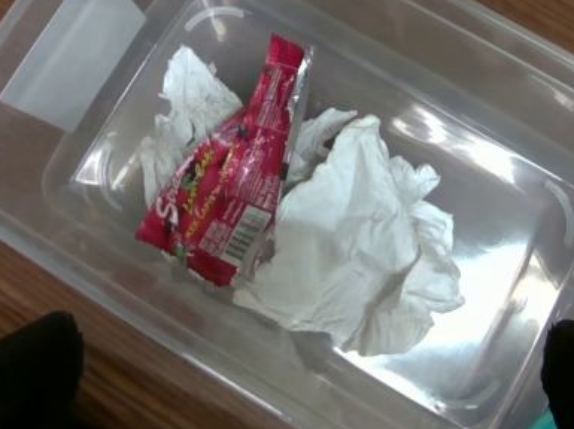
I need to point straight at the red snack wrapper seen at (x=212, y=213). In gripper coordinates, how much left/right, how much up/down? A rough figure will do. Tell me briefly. Shift 6 cm left and 7 cm down.
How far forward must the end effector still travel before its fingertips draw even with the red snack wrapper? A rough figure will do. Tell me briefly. I'd say 16 cm.
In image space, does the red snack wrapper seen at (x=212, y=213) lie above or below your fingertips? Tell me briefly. In the frame, the red snack wrapper seen at (x=212, y=213) is above the fingertips.
